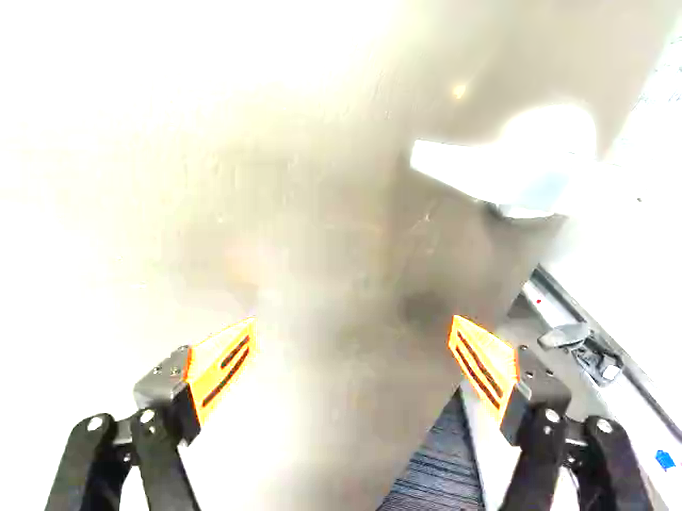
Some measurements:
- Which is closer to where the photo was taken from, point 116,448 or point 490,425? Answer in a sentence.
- Between point 116,448 and point 490,425, the one closer to the camera is point 116,448.
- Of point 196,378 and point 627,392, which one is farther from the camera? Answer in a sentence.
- In terms of distance to the camera, between point 627,392 and point 196,378 the larger belongs to point 627,392.
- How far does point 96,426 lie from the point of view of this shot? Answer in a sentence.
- Looking through the camera, point 96,426 is about 99 millimeters away.
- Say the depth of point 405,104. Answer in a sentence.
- From the lens, point 405,104 is about 147 millimeters away.
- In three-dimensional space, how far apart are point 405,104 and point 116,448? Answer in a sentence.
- Measured point to point, point 405,104 and point 116,448 are 213 millimeters apart.
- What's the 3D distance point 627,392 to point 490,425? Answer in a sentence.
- The actual distance between point 627,392 and point 490,425 is close to 646 millimeters.
